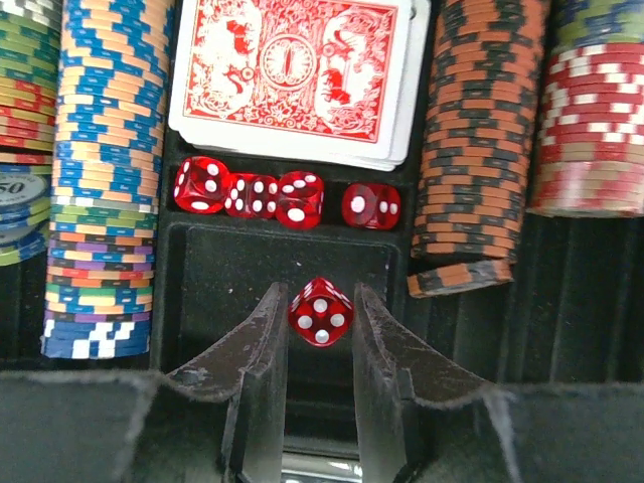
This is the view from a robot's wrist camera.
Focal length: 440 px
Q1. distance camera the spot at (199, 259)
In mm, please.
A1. Around 194 millimetres

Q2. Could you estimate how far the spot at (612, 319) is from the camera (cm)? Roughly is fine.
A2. Around 17 centimetres

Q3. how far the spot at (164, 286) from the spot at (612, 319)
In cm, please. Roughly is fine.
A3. Around 18 centimetres

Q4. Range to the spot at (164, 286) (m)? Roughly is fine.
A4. Around 0.18 metres

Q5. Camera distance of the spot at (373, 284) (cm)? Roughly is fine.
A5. Around 19 centimetres

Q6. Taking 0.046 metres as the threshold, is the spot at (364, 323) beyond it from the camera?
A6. Yes

